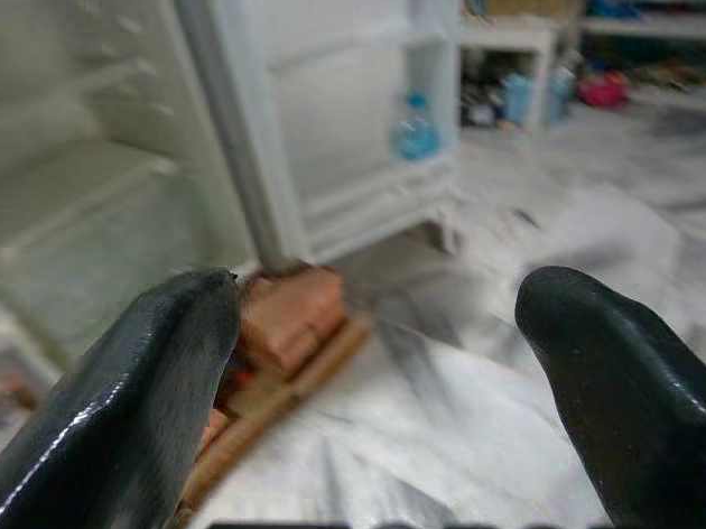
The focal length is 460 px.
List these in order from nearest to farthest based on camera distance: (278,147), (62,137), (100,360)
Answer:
(100,360) → (278,147) → (62,137)

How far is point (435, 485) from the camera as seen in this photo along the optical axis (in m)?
0.82

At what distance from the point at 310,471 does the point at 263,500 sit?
0.10 metres

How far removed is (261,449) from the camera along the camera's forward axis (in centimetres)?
89.5

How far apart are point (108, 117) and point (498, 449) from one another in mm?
978

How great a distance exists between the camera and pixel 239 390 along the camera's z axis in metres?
1.00

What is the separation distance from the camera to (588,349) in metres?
0.08

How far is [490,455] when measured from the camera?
0.85 metres

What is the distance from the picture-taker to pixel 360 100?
805 mm

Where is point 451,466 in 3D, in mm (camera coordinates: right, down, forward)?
(181, 374, 837)

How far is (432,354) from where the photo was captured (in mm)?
1025

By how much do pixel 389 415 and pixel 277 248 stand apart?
406mm

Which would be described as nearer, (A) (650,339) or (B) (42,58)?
(A) (650,339)

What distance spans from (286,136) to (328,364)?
497 mm

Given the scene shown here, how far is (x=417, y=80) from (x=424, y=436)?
27.04 inches

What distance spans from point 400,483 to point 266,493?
0.25 metres

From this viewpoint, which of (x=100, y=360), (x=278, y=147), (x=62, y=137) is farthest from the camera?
(x=62, y=137)

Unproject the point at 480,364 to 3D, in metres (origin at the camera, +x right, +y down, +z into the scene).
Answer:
(0.277, 0.219, 0.990)

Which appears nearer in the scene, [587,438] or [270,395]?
[587,438]

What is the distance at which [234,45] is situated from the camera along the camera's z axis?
2.061 feet

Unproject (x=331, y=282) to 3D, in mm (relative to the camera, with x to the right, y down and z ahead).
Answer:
(-46, 40, 973)

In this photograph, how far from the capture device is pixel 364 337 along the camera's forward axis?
42.16 inches

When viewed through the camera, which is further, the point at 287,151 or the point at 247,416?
the point at 247,416
